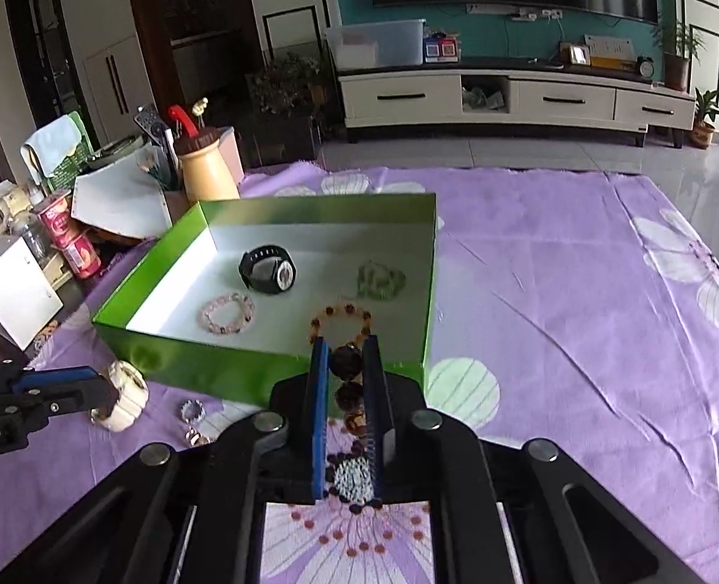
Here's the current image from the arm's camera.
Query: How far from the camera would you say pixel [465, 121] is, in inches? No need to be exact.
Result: 66 in
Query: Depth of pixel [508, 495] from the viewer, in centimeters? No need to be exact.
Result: 6 cm
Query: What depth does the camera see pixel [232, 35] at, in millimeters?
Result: 2976 mm
